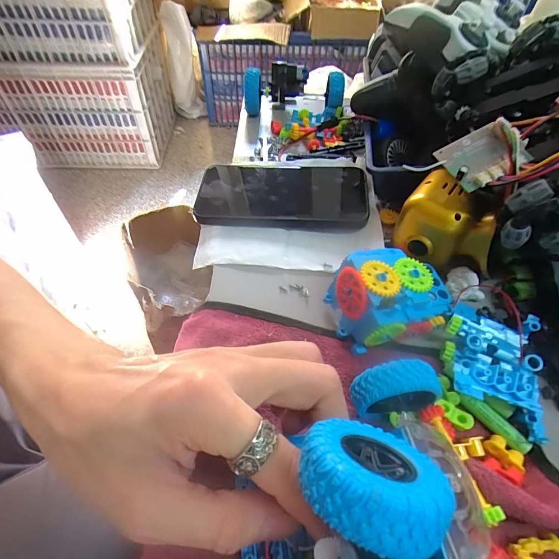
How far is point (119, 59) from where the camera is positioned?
1257 mm

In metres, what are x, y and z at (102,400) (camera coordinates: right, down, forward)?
(-0.076, 0.052, 0.142)

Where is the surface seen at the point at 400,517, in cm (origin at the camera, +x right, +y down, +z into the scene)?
(3.2, 6.4, 8.9)

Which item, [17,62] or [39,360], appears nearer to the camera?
[39,360]

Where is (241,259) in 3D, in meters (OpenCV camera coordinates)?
(-0.032, -0.017, 0.284)

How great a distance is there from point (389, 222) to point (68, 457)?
0.953ft

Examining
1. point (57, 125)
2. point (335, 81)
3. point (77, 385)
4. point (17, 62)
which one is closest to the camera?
point (77, 385)

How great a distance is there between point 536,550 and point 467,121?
26.8cm

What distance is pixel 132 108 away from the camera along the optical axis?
138.6 centimetres

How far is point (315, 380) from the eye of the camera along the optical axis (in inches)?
5.87

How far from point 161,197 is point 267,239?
131.5cm

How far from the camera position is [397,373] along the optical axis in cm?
17.7

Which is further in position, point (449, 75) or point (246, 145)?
point (246, 145)

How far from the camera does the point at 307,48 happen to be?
1.549 meters

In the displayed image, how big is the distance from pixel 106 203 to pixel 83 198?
102 mm

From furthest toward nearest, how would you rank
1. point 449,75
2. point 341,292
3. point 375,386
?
point 449,75, point 341,292, point 375,386

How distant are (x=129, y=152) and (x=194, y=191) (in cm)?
35.2

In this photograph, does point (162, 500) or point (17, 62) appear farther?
point (17, 62)

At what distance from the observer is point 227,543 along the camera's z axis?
0.124 metres

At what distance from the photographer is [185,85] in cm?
174.7

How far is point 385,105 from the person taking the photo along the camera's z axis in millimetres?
340

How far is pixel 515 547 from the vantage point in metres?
0.164

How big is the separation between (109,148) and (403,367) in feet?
5.530
